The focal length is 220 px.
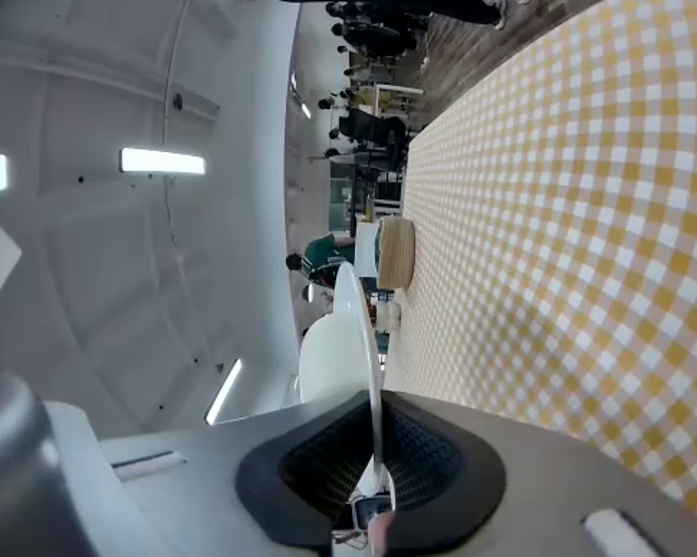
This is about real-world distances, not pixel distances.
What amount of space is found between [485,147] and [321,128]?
20.189ft

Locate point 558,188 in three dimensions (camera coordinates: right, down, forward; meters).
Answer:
(0.155, -0.070, 0.112)

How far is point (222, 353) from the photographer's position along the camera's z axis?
399.9 cm

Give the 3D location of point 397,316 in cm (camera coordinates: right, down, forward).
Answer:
(15.7, 12.4, 68.1)

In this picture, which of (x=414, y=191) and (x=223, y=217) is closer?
(x=414, y=191)

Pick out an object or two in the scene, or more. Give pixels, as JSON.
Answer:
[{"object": "white plate", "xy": [324, 361]}]

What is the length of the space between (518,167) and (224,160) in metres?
4.213

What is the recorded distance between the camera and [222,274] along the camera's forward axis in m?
3.896

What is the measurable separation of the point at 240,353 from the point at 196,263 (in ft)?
6.774

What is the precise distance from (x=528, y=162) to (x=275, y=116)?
13.009 feet

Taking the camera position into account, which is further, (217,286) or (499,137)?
(217,286)

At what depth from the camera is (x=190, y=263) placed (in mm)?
3241

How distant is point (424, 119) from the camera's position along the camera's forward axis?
8.093 feet

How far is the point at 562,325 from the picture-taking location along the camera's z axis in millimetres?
110

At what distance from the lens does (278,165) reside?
325.0 cm

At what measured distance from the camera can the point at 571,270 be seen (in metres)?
0.105

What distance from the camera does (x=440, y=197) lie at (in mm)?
369

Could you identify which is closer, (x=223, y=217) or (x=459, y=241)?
(x=459, y=241)
